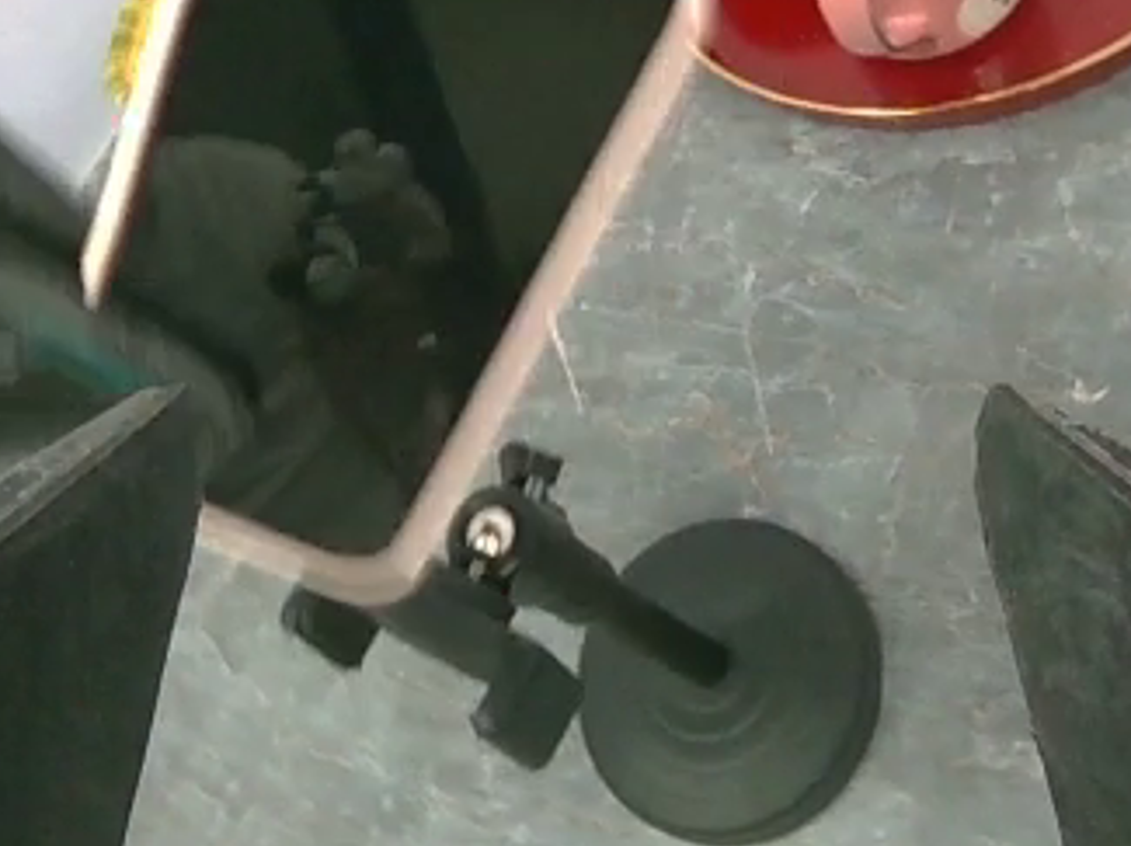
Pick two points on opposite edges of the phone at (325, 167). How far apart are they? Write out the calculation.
Physical size ≈ 7.9 cm
Edges: (136, 76), (571, 286)
Size in the image = √((571 − 136)² + (286 − 76)²) = 483 px
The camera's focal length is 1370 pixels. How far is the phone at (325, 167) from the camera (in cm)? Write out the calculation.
Depth = focal length × physical size / size in the image = 1370 × 7.9 / 483 = 22.4 cm
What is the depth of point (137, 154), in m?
0.22
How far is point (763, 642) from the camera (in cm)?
47.0
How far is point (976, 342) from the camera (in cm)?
51.1
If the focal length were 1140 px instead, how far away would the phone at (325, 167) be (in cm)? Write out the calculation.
Depth = focal length × physical size / size in the image = 1140 × 7.9 / 483 = 18.6 cm
